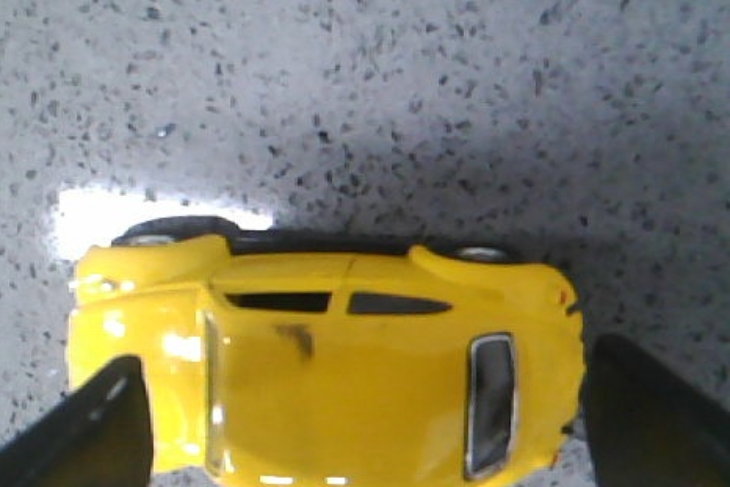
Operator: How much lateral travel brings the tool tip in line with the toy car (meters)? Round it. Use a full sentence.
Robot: Measured sideways from the fingers, the position of the toy car is 0.01 metres left.
